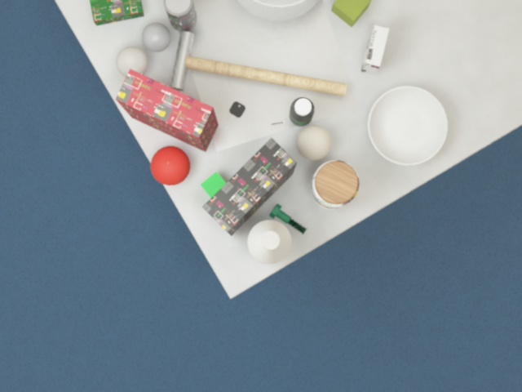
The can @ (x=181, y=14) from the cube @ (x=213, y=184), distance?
Approx. 0.32 m.
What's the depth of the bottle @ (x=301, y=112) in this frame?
Approx. 1.80 m.
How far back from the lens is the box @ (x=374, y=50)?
Approx. 1.82 m.
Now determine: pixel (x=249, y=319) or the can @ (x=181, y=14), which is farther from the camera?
Pixel (x=249, y=319).
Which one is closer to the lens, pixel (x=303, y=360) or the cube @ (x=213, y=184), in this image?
The cube @ (x=213, y=184).
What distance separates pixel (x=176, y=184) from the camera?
Approx. 1.86 m.
